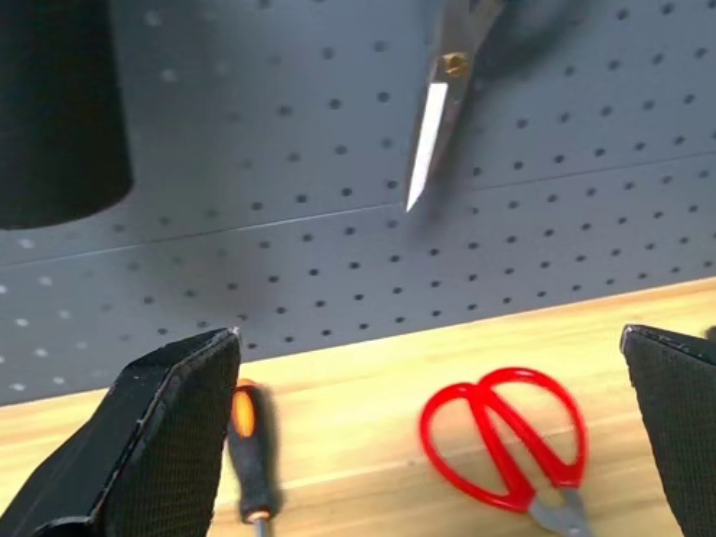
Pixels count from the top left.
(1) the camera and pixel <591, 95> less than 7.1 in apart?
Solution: no
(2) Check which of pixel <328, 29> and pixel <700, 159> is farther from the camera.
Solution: It's pixel <700, 159>.
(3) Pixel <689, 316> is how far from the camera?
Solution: Roughly 14.3 in.
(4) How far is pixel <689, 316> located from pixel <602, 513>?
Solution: My estimate is 6.4 in.
